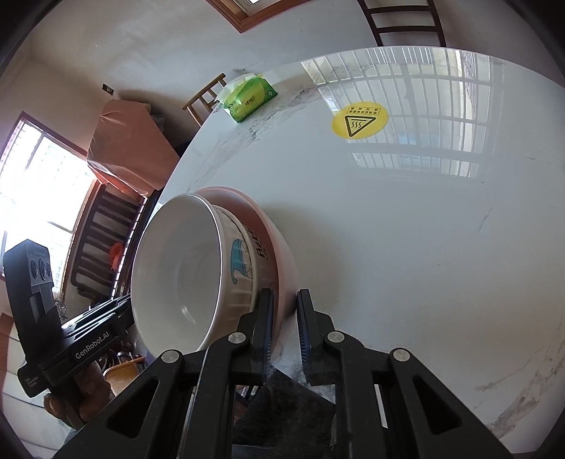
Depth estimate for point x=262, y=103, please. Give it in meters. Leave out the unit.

0.474

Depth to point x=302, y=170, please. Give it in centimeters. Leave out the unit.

31.8

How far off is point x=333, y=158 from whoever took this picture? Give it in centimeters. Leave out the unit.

29.4

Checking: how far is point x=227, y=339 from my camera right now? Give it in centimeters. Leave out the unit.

7.6

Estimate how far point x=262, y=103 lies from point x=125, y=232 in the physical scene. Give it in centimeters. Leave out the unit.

265.7

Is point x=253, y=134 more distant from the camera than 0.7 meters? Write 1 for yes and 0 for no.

0

